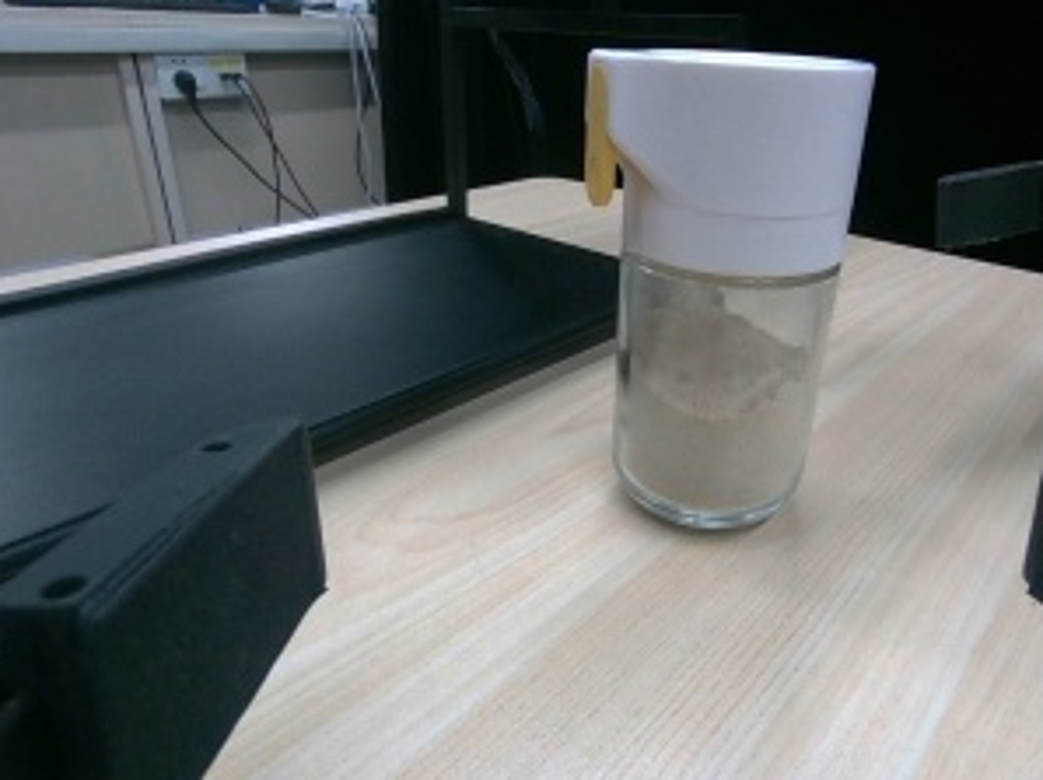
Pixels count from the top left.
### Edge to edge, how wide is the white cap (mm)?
73 mm

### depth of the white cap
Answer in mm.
185 mm

